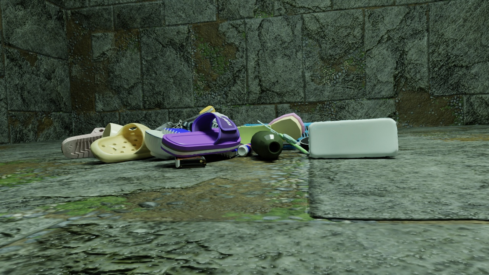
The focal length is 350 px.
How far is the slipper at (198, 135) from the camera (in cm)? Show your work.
Edges: (161, 140), (239, 132)
Physical span across the view ≈ 20.1 cm
Span in pixels = √((239 − 161)² + (140 − 132)²) = 78 px
Depth = focal length × physical span / span in pixels = 350 × 20.1 / 78 = 90.2 cm
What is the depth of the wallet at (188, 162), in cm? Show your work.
Edges: (175, 162), (206, 161)
Physical span across the view ≈ 7.5 cm
Span in pixels = √((206 − 175)² + (162 − 161)²) = 31 px
Depth = focal length × physical span / span in pixels = 350 × 7.5 / 31 = 84.7 cm
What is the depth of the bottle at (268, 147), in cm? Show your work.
Edges: (250, 145), (283, 145)
Physical span across the view ≈ 8.4 cm
Span in pixels = 283 − 250 = 33 px
Depth = focal length × physical span / span in pixels = 350 × 8.4 / 33 = 89.1 cm
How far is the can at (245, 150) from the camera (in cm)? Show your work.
Edges: (237, 150), (252, 150)
Physical span across the view ≈ 4.5 cm
Span in pixels = 252 − 237 = 15 px
Depth = focal length × physical span / span in pixels = 350 × 4.5 / 15 = 105.0 cm
